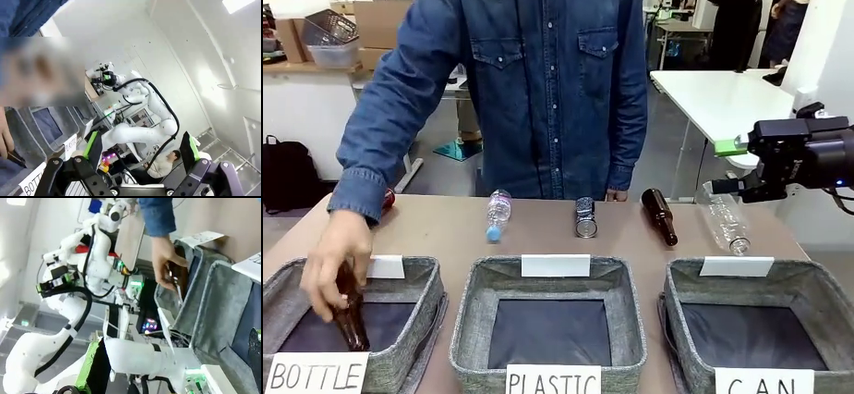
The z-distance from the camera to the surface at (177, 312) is 0.8 m.
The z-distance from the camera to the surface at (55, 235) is 6.0 m.
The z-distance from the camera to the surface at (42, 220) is 5.8 m.
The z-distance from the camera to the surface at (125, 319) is 2.1 m.
